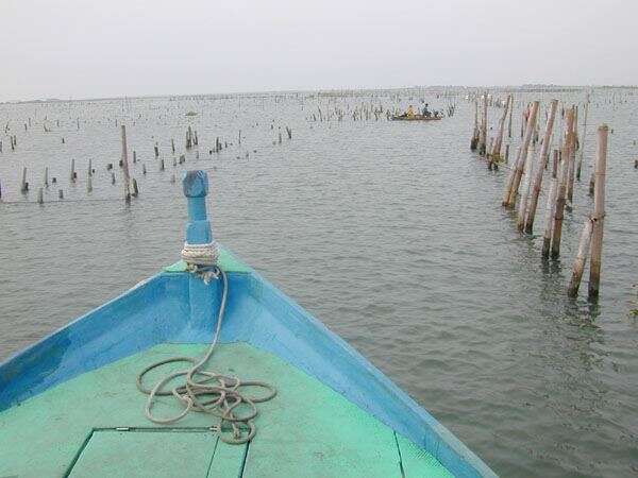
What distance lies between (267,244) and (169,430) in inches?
505

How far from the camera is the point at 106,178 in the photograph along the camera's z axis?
96.7 ft

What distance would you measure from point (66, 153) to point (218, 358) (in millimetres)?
42179

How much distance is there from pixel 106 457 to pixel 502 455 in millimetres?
5112

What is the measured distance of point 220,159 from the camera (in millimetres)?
37031

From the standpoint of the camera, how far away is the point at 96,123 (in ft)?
255

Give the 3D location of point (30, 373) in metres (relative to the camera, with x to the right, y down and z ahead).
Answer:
(-2.29, 1.07, 4.59)

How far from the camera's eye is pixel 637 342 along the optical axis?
32.2 feet

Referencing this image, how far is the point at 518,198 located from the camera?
20797 mm

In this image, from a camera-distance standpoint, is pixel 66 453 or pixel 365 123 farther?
pixel 365 123

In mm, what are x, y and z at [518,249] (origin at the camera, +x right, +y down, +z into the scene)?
(5242, 266, 15227)

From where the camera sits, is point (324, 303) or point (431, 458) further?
point (324, 303)

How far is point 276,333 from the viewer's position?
5238mm

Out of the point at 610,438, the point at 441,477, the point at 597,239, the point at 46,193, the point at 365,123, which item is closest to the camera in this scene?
the point at 441,477

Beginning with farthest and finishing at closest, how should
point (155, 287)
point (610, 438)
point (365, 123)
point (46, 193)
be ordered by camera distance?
1. point (365, 123)
2. point (46, 193)
3. point (610, 438)
4. point (155, 287)

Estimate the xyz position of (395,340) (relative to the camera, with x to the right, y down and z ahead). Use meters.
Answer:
(1.35, 1.80, 10.26)

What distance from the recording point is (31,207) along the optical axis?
22.8 metres

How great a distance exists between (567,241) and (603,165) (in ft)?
18.4

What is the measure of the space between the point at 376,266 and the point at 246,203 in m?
10.0

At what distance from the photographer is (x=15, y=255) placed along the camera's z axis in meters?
16.6

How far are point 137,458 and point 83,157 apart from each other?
39.3m

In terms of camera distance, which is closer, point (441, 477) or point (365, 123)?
point (441, 477)

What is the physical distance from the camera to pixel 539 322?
10852mm
